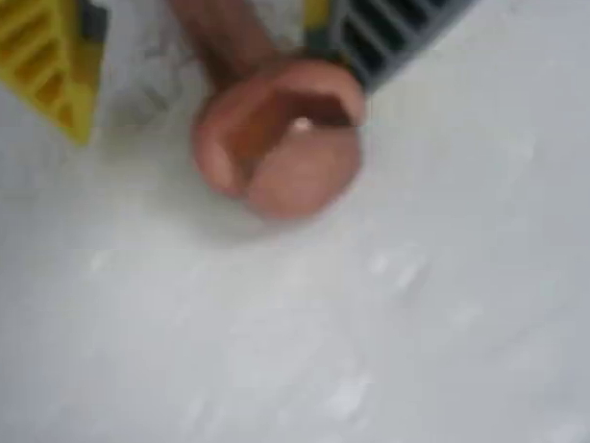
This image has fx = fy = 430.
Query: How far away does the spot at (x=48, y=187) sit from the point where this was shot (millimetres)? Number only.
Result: 130
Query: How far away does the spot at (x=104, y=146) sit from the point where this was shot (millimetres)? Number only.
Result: 130
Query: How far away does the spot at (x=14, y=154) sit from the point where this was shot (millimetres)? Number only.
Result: 126
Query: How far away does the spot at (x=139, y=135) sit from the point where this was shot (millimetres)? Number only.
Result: 131
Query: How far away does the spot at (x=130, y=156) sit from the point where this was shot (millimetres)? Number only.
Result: 132
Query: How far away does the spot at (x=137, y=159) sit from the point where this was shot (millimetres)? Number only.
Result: 132
